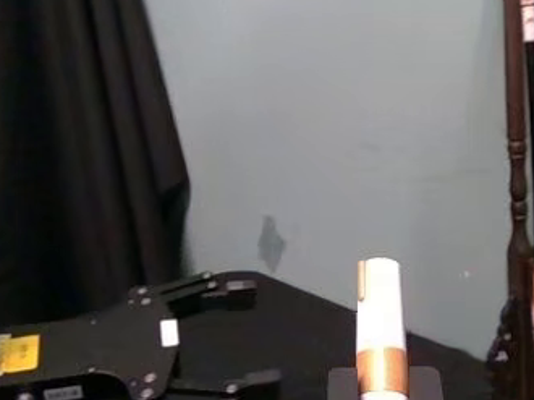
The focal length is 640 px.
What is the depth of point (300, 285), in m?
0.781
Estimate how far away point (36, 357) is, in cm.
33.1
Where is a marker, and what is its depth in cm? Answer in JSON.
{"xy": [381, 313], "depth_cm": 16.7}
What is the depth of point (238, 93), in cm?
81.1
